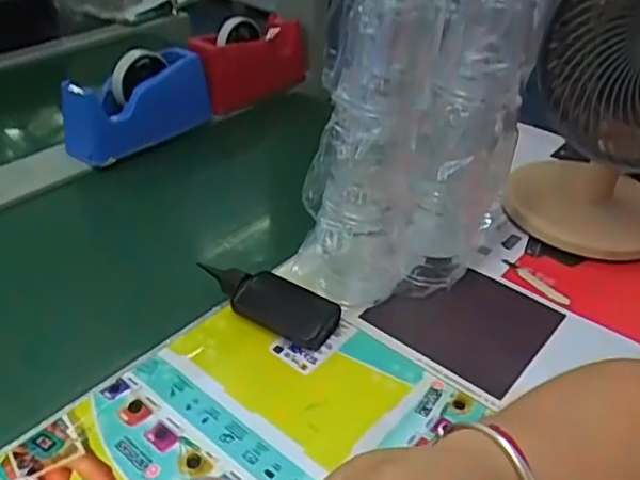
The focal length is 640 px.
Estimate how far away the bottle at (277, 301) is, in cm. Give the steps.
Edges: (197, 263), (334, 332)
Real size ≈ 14.1 cm
Size in the image = √((334 − 197)² + (332 − 263)²) = 153 px
Distance = focal length × real size / size in the image = 640 × 14.1 / 153 = 59.0 cm
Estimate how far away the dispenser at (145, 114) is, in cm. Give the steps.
Edges: (63, 130), (207, 85)
Real size ≈ 19.6 cm
Size in the image = √((207 − 63)² + (130 − 85)²) = 151 px
Distance = focal length × real size / size in the image = 640 × 19.6 / 151 = 83.1 cm
